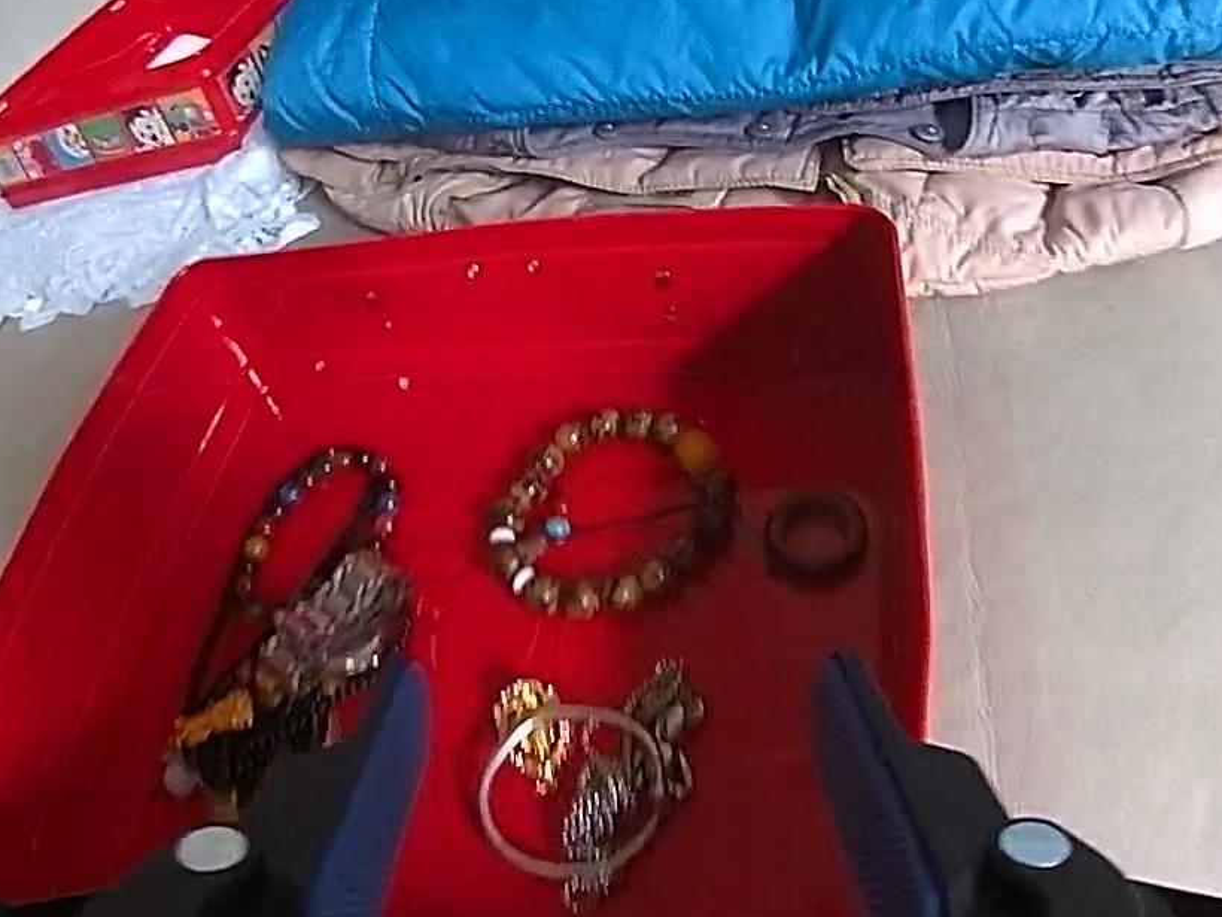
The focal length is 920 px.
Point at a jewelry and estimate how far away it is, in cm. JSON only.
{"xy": [516, 539], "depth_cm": 27.4}
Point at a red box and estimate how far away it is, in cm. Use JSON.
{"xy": [152, 88], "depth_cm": 42.5}
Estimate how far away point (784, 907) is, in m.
0.194
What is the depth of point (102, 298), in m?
0.423
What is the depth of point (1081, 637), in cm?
21.9
